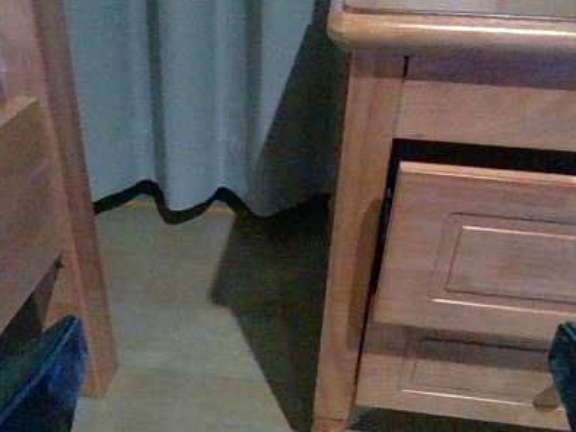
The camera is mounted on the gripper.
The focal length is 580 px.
Along the gripper's pointing direction, would the nightstand at (359, 226) lie beyond a 0.6 meters advance?
(1) No
(2) Yes

1

The nightstand at (359, 226) sits on which side of the fingers, left or right?
(1) left
(2) right

2

